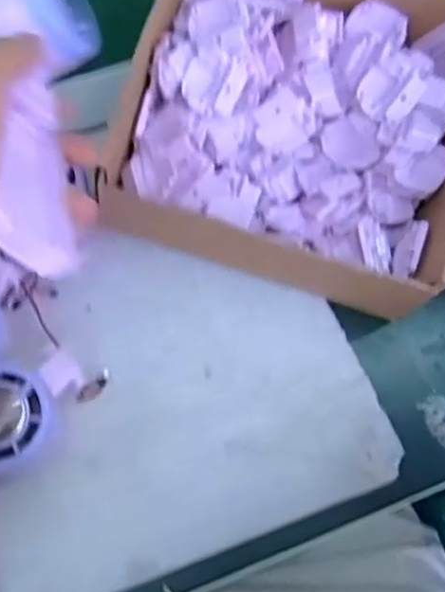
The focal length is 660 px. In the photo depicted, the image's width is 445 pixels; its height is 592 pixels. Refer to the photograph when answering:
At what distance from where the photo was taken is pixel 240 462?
39.1 centimetres

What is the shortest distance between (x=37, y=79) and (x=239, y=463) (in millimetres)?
240

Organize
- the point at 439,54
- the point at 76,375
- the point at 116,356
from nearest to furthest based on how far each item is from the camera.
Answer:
the point at 76,375
the point at 116,356
the point at 439,54

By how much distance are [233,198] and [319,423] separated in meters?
0.144

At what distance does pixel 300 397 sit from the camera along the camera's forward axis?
0.405m

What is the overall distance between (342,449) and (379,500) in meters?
0.035

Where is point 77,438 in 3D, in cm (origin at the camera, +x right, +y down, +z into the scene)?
(-8.8, 8.5, 39.0)

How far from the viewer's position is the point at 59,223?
375 mm

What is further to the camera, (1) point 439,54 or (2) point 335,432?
(1) point 439,54

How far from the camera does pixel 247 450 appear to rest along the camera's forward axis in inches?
15.48

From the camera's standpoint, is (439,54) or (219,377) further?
(439,54)

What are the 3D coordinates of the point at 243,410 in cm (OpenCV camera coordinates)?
(1.1, 6.9, 40.1)

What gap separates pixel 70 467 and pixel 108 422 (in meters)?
0.034

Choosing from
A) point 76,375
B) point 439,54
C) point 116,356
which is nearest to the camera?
point 76,375

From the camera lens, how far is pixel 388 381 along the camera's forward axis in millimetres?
413

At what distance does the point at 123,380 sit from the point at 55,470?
0.217 feet

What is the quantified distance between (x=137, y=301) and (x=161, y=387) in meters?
0.055

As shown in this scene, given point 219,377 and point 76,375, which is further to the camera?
point 219,377

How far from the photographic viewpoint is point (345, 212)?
1.340 ft

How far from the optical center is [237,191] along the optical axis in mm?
403

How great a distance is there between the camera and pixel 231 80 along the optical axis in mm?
397

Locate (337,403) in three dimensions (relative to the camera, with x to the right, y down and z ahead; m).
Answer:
(0.067, 0.064, 0.405)

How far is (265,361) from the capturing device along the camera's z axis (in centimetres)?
40.7
